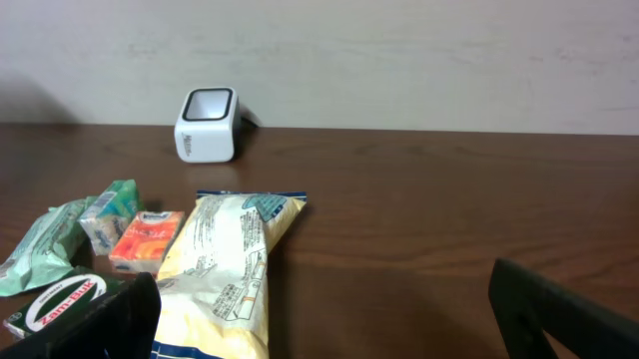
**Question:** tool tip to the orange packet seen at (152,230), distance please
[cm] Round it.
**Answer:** 29 centimetres.

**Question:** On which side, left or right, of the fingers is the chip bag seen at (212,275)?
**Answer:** Left.

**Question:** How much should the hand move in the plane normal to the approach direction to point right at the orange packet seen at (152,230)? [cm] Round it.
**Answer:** Left 17 centimetres, down 11 centimetres.

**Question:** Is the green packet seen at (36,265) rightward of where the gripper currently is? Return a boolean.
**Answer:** False

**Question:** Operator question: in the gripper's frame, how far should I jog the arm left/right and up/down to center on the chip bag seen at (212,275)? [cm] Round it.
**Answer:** Left 9 centimetres, down 11 centimetres.

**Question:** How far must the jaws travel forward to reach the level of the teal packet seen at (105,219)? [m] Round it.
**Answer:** 0.20 metres.

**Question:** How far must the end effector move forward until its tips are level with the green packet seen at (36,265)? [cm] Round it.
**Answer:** 16 centimetres.

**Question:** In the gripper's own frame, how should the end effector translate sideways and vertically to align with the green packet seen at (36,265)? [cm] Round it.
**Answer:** Left 26 centimetres, down 12 centimetres.

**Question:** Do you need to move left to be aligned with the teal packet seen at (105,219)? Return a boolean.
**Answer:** True

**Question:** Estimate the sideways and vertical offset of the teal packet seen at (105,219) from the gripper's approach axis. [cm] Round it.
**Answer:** Left 21 centimetres, down 10 centimetres.

